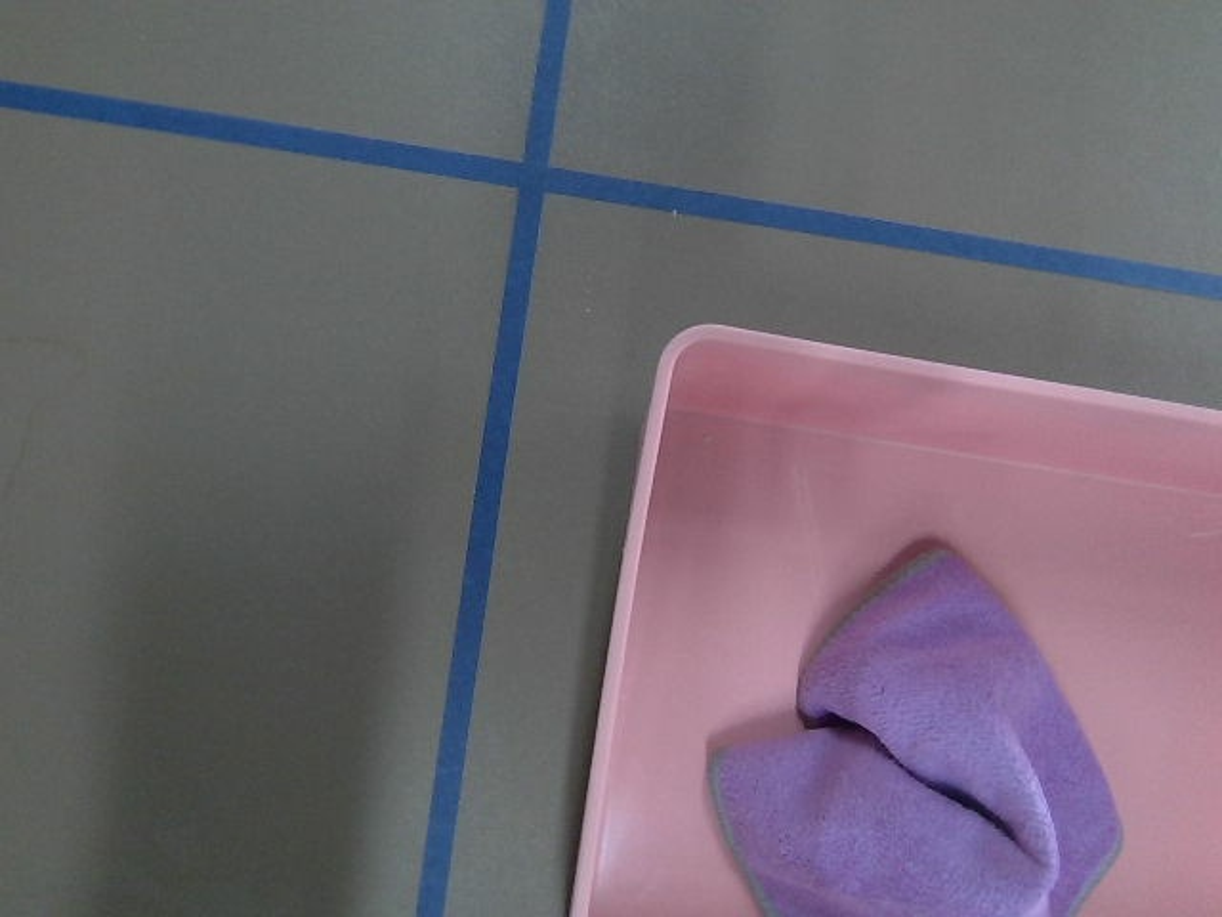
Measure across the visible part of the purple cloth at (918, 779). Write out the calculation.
True size ≈ 13.4 cm
Edge pixels: (745, 874), (1063, 700)
Apparent size = √((1063 - 745)² + (874 - 700)²) = 362 px
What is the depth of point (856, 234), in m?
0.356
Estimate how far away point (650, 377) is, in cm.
34.5
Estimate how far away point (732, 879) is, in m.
0.335
